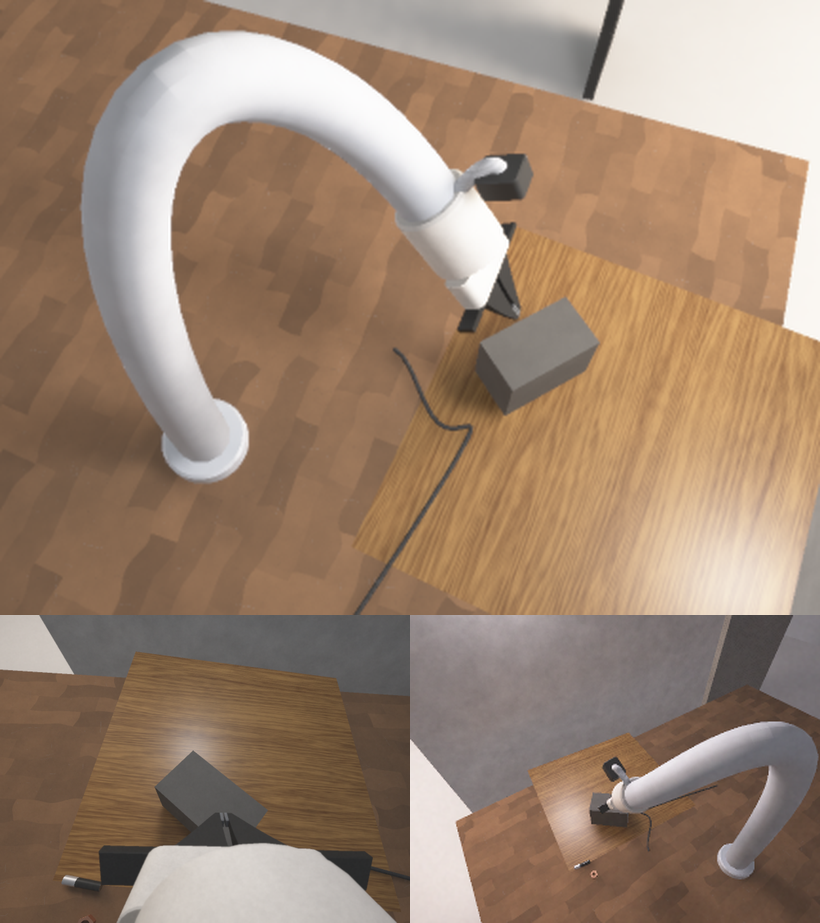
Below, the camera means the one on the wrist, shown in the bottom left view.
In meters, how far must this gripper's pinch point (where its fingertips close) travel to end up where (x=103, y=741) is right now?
0.258

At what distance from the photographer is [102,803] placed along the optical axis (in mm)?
285

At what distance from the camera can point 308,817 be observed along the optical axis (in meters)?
0.301

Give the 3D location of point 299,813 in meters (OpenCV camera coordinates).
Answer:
(0.140, 0.067, 0.302)

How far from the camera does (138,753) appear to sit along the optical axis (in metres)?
0.323

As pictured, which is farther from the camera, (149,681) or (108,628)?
(108,628)

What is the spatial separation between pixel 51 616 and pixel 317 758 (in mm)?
715

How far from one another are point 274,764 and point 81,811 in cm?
29.7

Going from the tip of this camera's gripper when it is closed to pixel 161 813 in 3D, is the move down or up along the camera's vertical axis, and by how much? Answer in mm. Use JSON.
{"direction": "down", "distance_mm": 27}

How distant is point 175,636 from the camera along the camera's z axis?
22.24 inches

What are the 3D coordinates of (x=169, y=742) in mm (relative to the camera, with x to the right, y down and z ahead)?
(-60, -45, 337)

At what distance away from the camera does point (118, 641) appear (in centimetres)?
57.6

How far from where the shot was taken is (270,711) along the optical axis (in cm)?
38.4

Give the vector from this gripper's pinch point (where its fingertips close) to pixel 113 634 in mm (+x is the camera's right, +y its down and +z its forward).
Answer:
(-268, -409, 396)

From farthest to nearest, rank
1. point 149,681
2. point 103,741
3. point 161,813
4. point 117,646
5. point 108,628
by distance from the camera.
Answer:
point 117,646 → point 108,628 → point 149,681 → point 103,741 → point 161,813

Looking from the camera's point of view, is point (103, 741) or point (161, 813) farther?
point (103, 741)

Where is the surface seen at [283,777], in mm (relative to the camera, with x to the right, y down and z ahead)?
(127, 13, 326)

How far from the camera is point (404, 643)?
0.582 m

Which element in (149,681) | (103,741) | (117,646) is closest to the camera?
(103,741)

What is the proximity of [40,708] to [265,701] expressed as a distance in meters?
0.403

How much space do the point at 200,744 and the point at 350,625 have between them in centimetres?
55.8

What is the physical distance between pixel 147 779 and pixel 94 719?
0.483ft

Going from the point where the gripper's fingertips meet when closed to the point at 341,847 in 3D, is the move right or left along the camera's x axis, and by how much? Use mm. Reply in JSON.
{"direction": "right", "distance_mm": 178}

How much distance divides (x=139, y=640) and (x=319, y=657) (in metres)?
0.542

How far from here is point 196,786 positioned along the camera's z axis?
0.224 meters

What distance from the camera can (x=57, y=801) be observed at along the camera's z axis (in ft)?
0.923

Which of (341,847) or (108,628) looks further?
(108,628)
